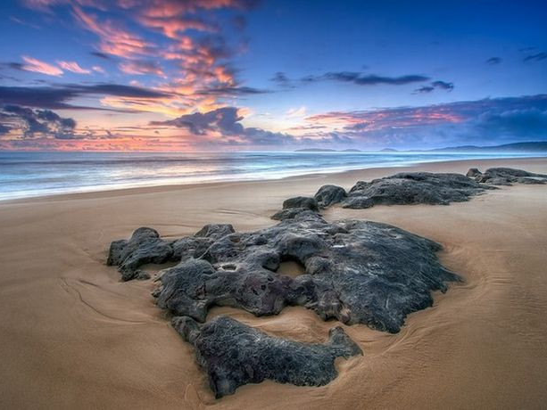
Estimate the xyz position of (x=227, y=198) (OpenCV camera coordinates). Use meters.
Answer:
(-1.50, -0.22, 10.94)

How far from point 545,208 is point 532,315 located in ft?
18.5

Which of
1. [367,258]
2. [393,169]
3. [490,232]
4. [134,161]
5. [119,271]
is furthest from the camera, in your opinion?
[134,161]

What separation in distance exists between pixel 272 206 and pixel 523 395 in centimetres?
708

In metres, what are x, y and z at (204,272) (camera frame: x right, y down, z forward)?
(-0.80, 0.79, 3.86)

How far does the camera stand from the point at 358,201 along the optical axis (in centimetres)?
826

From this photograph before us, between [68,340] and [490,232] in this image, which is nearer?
[68,340]

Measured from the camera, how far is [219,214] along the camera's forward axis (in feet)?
26.7

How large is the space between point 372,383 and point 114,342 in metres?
2.32

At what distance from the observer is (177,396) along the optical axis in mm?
2438

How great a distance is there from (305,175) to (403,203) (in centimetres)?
1509

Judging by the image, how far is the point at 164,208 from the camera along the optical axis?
9176 mm

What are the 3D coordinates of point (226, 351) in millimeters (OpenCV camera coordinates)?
(-375, 1163, 2622)

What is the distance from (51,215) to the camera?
27.3 feet

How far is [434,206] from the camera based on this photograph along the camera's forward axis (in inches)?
308

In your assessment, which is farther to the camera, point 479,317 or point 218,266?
point 218,266

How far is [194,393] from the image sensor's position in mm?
2450

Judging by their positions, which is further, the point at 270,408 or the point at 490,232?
the point at 490,232

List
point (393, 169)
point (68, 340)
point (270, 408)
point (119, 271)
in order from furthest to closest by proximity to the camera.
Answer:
1. point (393, 169)
2. point (119, 271)
3. point (68, 340)
4. point (270, 408)

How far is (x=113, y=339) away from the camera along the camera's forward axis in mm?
3160

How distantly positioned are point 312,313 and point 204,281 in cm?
125

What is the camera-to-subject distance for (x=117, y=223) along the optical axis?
24.7ft

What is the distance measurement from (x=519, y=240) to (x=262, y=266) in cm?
424
